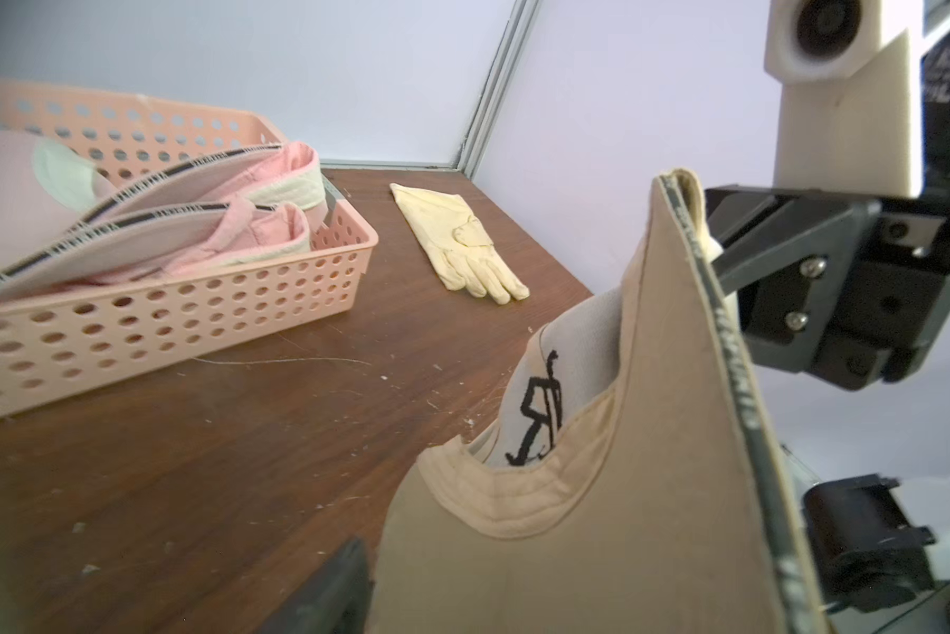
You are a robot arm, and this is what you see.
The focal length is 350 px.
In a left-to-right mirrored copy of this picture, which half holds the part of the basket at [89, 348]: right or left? right
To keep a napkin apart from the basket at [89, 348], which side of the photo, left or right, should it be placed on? right
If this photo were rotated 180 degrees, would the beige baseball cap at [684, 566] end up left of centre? yes
